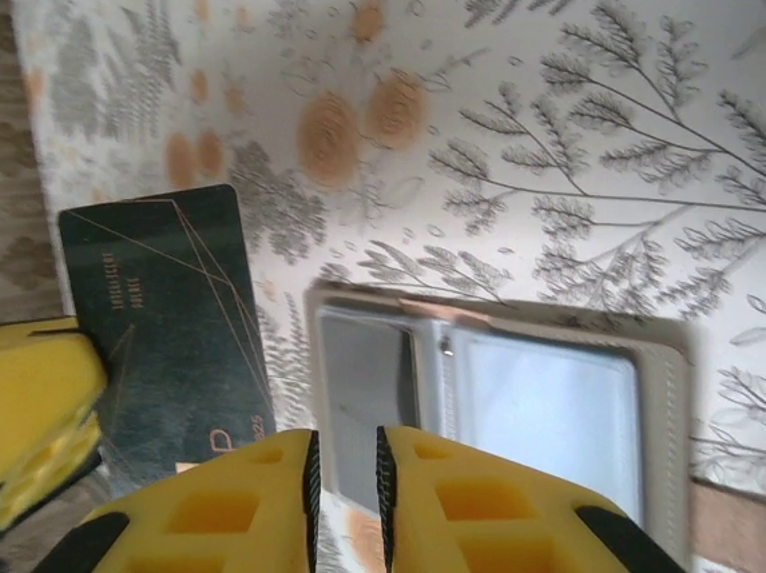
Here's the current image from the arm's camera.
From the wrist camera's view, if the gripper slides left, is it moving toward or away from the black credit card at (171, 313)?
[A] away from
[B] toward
B
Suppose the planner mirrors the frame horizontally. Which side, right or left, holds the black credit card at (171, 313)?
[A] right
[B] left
A
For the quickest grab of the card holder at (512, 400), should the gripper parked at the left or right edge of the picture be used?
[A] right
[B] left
A
